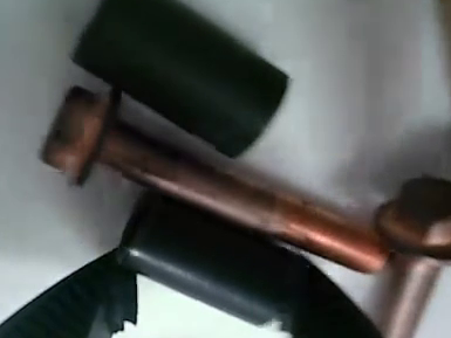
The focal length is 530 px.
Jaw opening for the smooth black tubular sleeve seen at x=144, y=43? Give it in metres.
0.020 metres or so.
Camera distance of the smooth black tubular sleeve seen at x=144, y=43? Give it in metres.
Depth: 0.099 metres.
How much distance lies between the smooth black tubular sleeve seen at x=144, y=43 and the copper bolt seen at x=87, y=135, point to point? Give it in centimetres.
2.2 centimetres or so.
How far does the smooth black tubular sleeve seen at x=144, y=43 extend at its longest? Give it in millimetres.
Maybe 39 millimetres.
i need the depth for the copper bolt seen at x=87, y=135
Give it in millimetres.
108 millimetres, roughly.
